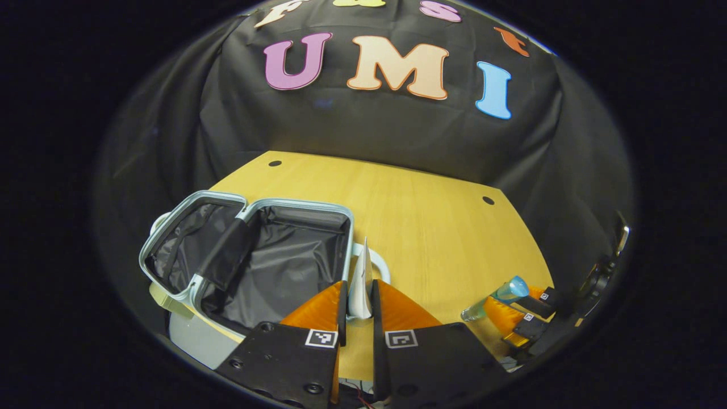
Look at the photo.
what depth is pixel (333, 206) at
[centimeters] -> 34.2 cm
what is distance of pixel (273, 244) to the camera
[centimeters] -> 32.7 cm
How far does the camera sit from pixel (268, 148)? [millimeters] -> 718 mm
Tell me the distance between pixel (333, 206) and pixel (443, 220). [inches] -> 11.8 in
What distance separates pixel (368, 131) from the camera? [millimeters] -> 600 mm
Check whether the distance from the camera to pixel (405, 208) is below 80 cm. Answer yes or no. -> Yes
